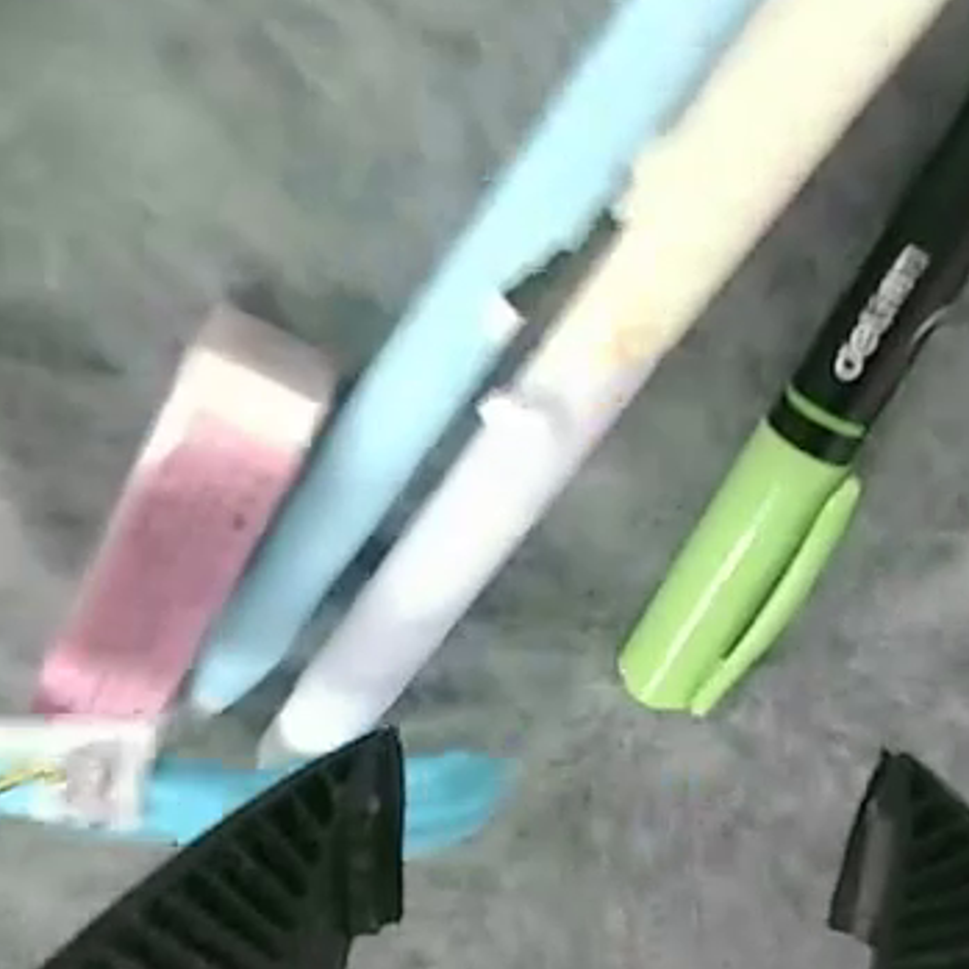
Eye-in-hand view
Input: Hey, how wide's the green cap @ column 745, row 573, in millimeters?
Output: 15 mm
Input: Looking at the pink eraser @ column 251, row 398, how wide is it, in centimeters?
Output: 1.6 cm
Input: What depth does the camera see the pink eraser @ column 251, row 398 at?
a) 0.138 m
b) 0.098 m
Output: a) 0.138 m
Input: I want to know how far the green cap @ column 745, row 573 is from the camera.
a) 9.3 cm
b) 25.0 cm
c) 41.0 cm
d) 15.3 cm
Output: d) 15.3 cm
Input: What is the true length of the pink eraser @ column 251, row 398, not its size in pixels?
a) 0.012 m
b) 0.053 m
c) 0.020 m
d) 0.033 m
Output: b) 0.053 m
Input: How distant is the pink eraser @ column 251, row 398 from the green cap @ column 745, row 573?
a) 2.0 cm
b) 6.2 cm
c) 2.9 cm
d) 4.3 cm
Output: b) 6.2 cm
